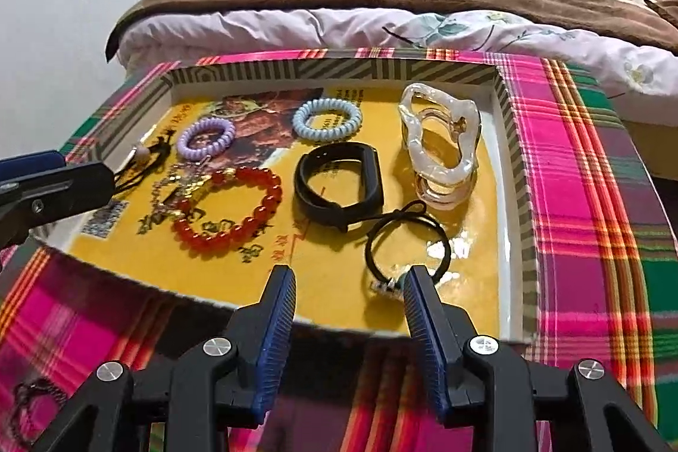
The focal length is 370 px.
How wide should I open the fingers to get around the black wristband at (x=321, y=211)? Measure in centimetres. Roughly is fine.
around 5 cm
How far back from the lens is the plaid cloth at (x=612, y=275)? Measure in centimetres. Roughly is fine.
around 17 cm
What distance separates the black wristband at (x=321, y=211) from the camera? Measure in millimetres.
around 204 mm
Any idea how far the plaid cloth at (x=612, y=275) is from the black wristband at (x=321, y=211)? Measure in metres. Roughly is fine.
around 0.18 m
